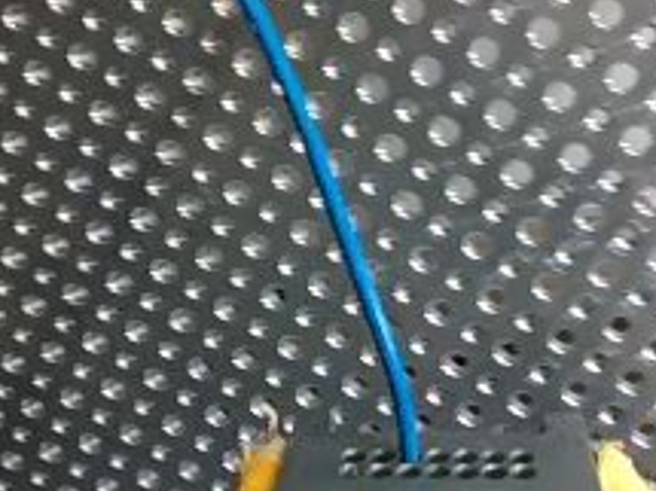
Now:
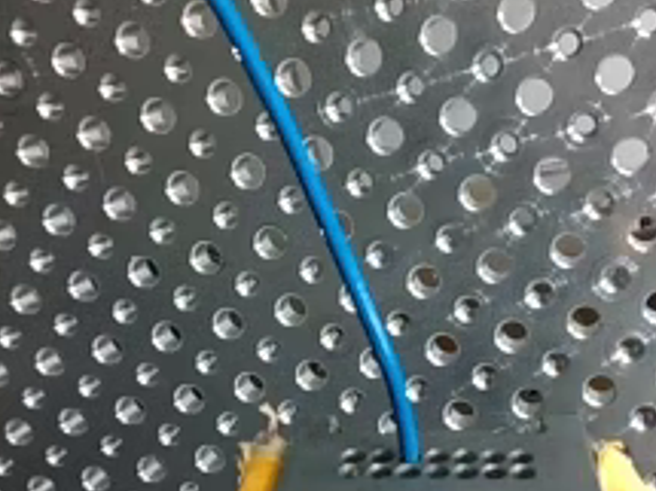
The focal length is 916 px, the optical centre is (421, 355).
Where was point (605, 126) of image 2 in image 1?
[645, 238]
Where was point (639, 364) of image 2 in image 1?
out of view
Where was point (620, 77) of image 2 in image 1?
[655, 203]
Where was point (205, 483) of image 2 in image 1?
hidden
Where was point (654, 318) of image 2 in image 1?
out of view
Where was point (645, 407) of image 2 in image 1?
out of view
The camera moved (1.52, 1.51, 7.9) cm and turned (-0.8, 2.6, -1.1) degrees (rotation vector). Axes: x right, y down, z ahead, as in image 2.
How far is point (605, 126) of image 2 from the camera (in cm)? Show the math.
Match in image 1: (645, 238)
Lens distortion: small
Without the rotation = (645, 238) rotated by (0.8, -2.6, 1.1) degrees = (604, 230)
Shift in y = 230 − 126 = 104 px
Pixels from centre = 230 − 355 = -125 px
Depth = (focal length × move down − pixels from centre × move ahead) / shift = (916 × 1.51 − (-125) × 7.9) / 104 = (1383.16 − (-987.5)) / 104 = 2370.66 / 104 = 22.8 cm
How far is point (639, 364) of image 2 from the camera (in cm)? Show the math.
Match in image 1: out of view, so can't triangulate
Depth by eye ≈ 24.8 cm
